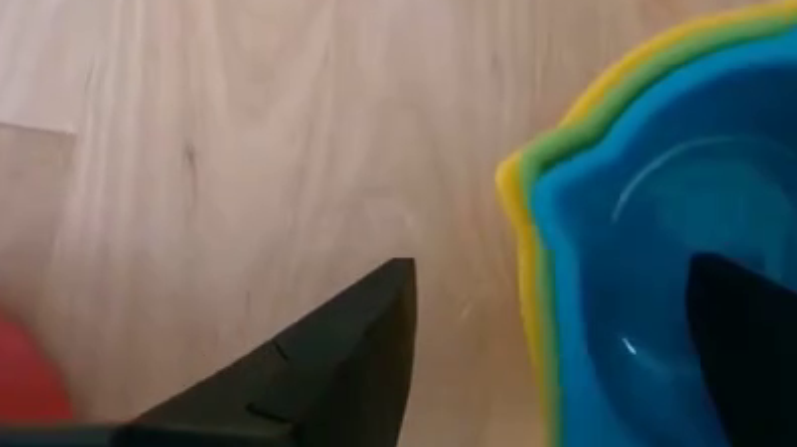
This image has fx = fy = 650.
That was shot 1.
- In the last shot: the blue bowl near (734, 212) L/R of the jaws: Right.
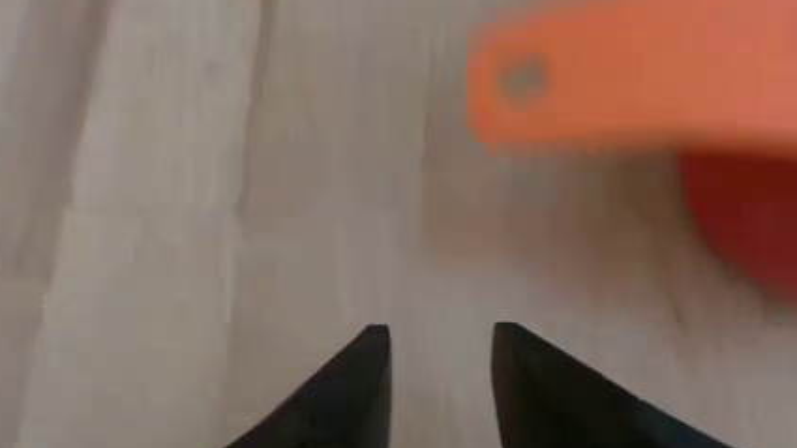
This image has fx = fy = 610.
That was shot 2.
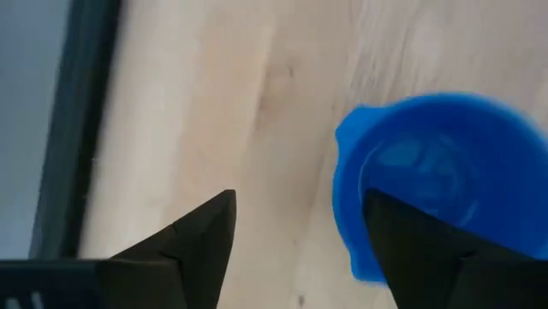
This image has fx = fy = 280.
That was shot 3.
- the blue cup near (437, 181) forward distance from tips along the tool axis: 0.02 meters.
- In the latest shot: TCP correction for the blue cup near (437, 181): Right 0.06 meters and up 0.00 meters.
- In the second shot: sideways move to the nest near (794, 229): Right 0.08 meters.
